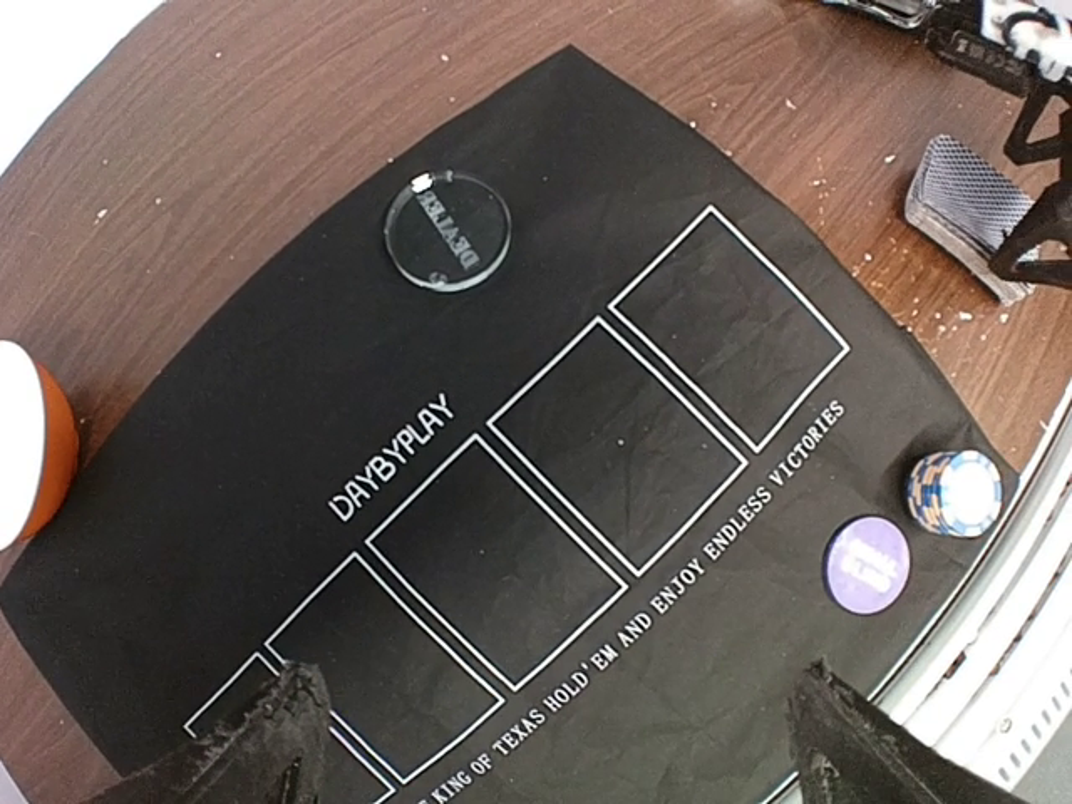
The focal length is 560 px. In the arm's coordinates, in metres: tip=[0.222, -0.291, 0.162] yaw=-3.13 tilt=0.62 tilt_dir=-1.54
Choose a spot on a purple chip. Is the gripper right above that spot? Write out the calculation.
Purple chip: at (868, 560)
Where the gripper would land: (566, 599)
Gap right in the image ≈ 0.145 m
Gap up in the image ≈ 0.011 m
Image right, in the arm's axes = (cos(yaw), sin(yaw)) = (cos(-3.13), sin(-3.13)) = (-1.000, -0.012)
Image up, in the arm's axes = (-sin(yaw), cos(yaw)) = (0.012, -1.000)
Move = gap right · image right + gap up · image up = 0.145 · (-1.000, -0.012) + 0.011 · (0.012, -1.000) = (-0.145, -0.013) m
New position = tip + move = (0.222, -0.291) + (-0.145, -0.013) = (0.077, -0.304) m
Distance to move = √((-0.145)² + (-0.013)²) = 0.146 m
Lined up (within 0.02 m)? 0.146 ≥ 0.02, so no
